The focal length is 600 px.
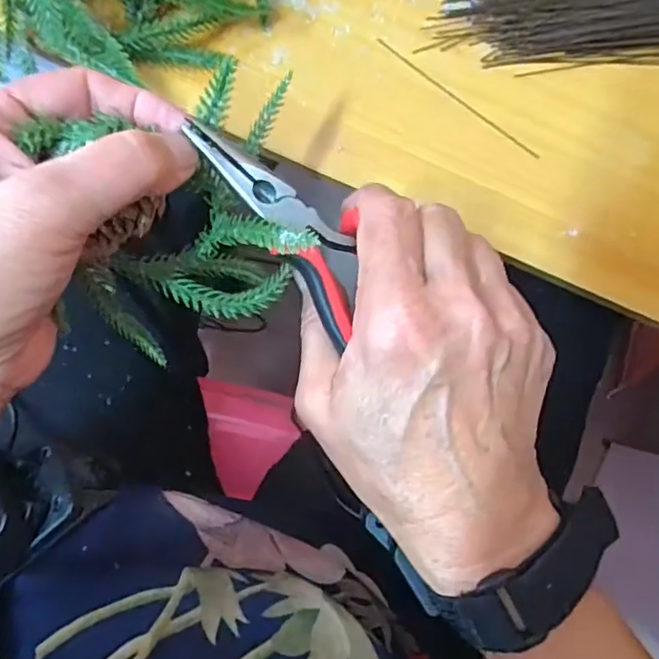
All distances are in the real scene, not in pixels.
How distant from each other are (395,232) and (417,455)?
0.243ft

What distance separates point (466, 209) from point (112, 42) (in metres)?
0.185

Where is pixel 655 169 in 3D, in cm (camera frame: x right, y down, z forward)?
(16.6, -8.2, 30.4)

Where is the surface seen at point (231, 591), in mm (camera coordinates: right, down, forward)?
(-41, 111, 253)

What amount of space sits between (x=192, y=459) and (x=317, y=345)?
0.235 meters

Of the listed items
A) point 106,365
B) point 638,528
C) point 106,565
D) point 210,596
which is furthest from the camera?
point 638,528

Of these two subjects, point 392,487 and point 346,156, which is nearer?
point 392,487

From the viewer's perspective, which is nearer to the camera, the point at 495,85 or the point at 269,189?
the point at 269,189

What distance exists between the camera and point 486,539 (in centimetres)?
19.8

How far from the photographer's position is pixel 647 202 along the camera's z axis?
0.309 meters

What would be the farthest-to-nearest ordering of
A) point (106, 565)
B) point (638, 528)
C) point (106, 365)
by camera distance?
point (638, 528) > point (106, 365) > point (106, 565)

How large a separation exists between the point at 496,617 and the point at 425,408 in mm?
73

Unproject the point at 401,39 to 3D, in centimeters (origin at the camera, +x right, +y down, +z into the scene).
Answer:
(3.6, -14.6, 30.0)

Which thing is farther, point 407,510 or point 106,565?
point 106,565

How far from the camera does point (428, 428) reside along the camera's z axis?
193 millimetres

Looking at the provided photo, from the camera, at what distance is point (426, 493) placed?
0.648 feet

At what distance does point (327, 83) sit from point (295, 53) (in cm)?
2.2

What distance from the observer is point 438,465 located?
0.641 ft

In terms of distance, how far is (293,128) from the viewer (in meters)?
0.300

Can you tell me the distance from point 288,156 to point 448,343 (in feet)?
0.506

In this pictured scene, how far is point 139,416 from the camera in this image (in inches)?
15.52

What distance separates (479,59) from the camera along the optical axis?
0.304 metres

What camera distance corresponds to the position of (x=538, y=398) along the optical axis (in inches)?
8.24
